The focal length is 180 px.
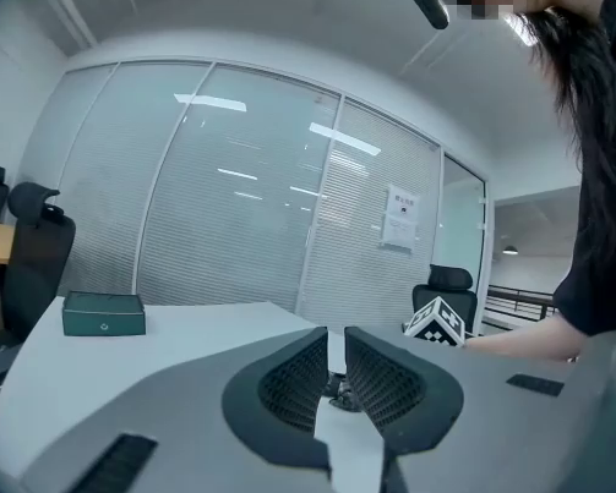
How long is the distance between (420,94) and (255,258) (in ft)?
7.326

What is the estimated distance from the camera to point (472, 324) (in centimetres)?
90.6

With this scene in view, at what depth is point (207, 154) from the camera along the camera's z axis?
3.450 feet

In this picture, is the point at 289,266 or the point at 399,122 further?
the point at 399,122

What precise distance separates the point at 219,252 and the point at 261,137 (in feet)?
2.579

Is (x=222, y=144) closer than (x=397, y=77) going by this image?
Yes

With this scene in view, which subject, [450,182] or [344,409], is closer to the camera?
[344,409]

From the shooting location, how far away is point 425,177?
53.80 inches

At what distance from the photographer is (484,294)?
4.924ft

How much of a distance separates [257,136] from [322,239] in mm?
815

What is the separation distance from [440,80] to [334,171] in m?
2.003

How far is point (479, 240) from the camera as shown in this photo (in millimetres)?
1576

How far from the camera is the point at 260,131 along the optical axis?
1110 millimetres

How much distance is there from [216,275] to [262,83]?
4.582 feet

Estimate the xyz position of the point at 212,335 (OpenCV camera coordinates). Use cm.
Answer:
(-31.9, 29.4, 55.7)

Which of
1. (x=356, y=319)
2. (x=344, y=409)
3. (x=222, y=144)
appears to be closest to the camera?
(x=344, y=409)

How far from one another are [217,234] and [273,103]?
3.245ft

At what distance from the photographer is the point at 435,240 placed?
137.8cm

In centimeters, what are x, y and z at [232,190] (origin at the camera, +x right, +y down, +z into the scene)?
(-47.4, -34.2, 108.9)

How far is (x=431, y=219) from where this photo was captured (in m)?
1.379

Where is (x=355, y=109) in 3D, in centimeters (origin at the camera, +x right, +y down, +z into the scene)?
(35.9, -110.9, 123.7)

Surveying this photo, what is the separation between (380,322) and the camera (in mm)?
1293

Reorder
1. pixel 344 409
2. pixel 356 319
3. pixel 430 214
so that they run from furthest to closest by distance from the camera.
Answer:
pixel 430 214 → pixel 356 319 → pixel 344 409
